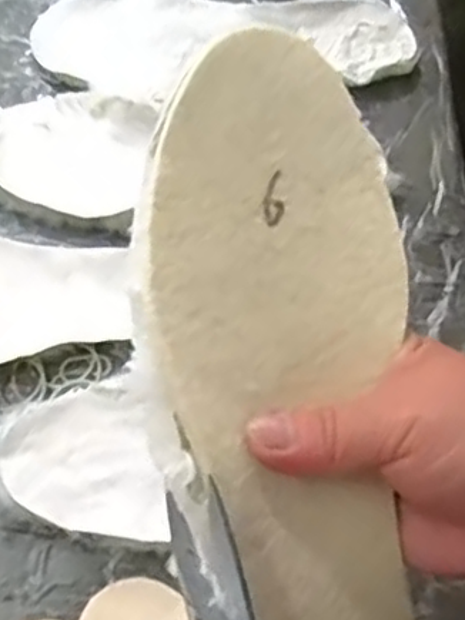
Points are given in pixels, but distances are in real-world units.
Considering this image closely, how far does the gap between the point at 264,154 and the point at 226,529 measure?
12.2 centimetres

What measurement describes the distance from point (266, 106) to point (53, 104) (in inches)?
13.33

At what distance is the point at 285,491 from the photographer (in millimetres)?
289

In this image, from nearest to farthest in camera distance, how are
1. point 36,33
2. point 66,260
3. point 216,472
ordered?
point 216,472, point 66,260, point 36,33

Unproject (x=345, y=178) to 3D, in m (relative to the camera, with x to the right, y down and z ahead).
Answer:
(0.040, -0.046, 0.298)

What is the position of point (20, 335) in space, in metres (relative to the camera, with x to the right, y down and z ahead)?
(-0.129, 0.015, 0.531)

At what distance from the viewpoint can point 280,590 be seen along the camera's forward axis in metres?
0.287

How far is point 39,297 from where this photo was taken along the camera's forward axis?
0.538 metres

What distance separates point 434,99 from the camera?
24.13 inches

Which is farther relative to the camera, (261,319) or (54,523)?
(54,523)

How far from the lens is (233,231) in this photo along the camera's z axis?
0.927 ft

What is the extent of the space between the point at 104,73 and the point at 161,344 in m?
0.385

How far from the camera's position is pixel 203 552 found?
0.879 ft

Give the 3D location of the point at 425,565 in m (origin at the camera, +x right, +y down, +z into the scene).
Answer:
(0.067, 0.088, 0.301)

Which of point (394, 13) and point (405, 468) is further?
point (394, 13)

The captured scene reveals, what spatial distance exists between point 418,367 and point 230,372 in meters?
0.064

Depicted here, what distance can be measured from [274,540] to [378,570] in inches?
1.78

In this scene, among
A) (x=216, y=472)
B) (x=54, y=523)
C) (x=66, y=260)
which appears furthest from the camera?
(x=66, y=260)

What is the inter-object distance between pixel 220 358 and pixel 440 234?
33.6 cm

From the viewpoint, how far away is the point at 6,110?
583 mm

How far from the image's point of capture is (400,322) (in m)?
0.300

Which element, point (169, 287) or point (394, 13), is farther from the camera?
point (394, 13)

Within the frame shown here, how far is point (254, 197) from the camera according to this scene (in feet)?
0.939
